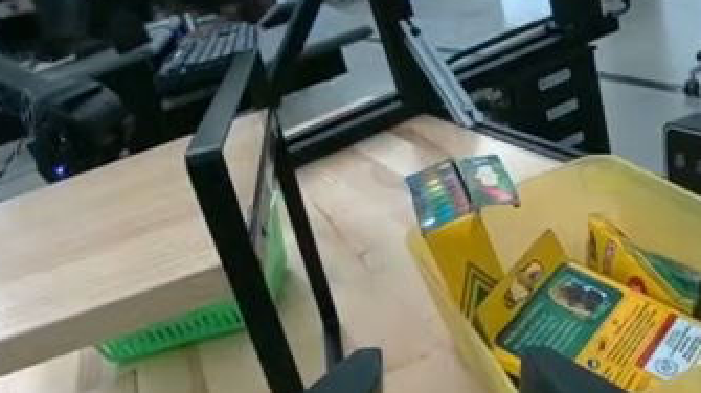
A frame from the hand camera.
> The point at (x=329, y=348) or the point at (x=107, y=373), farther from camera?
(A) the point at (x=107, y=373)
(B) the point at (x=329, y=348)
(A) the point at (x=107, y=373)
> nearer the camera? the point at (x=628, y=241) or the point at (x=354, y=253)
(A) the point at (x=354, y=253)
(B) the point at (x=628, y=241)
(B) the point at (x=628, y=241)
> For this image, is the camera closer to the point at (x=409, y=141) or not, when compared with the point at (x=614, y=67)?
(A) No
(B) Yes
(B) Yes
